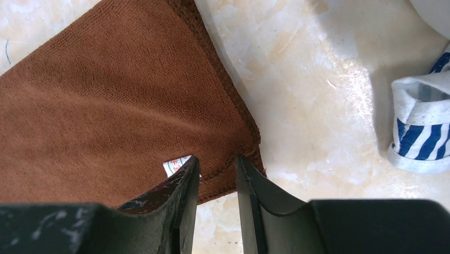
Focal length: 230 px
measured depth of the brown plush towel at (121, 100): 159 millimeters
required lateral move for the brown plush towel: left
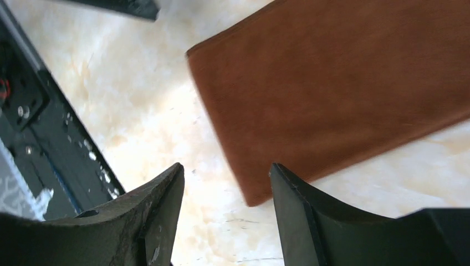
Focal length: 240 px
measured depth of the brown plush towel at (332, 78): 201 millimeters
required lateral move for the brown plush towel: right
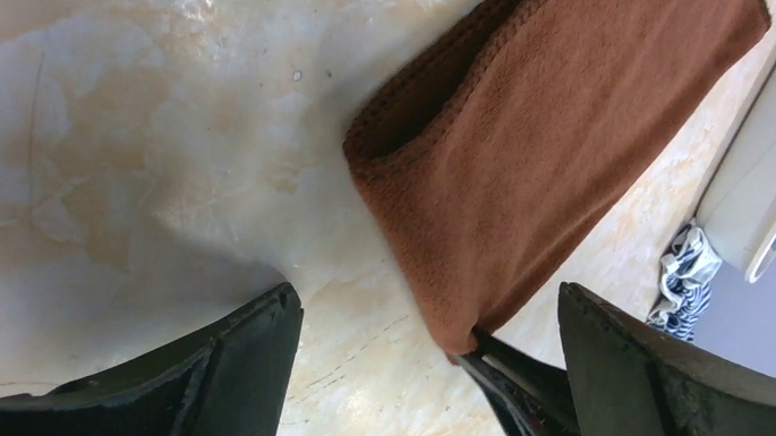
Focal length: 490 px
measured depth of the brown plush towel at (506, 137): 179 millimeters
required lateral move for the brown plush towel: right
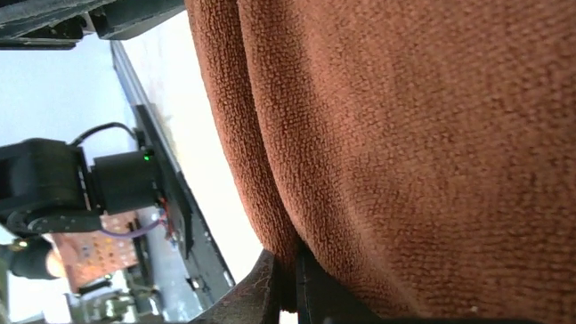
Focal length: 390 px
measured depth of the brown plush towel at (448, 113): 80 millimeters
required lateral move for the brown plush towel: right
